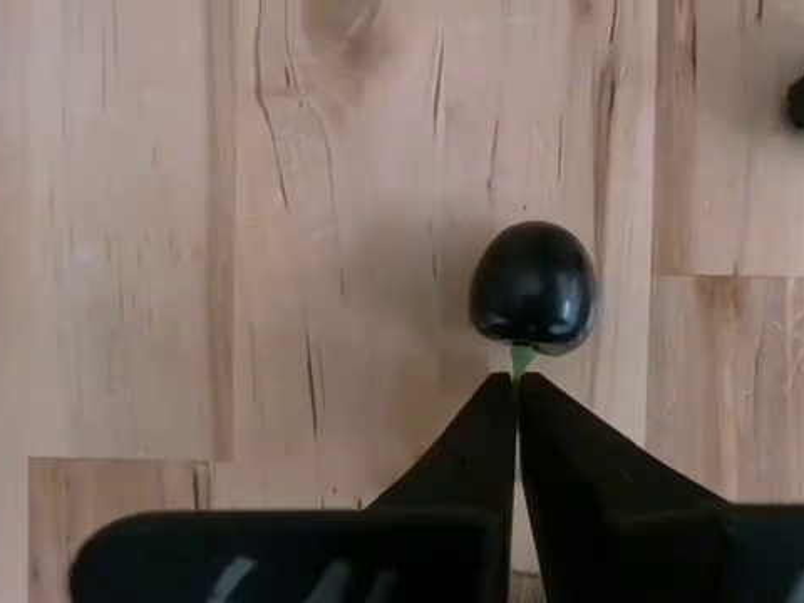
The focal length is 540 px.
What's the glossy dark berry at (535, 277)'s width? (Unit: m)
0.023 meters
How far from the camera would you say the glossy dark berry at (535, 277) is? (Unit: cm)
9.8 centimeters
